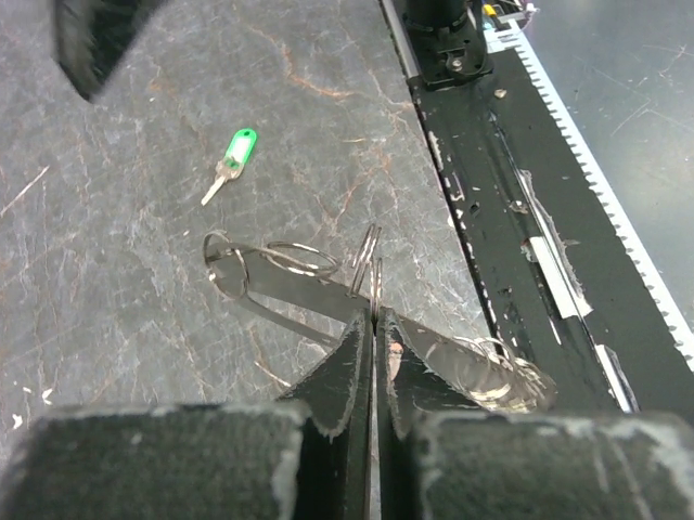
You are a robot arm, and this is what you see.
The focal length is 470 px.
From where this photo was taken, how far away is the spot at pixel 410,47 in m?
roughly 0.482 metres
Estimate the real-world distance between the spot at pixel 228,79 and the spot at pixel 410,381. Measure in m.
roughly 0.493 metres
Which is closer: the spot at pixel 484,261, the spot at pixel 228,79?
the spot at pixel 484,261
What's the distance to the spot at pixel 282,482 from the camera position in m?
roughly 0.032 metres
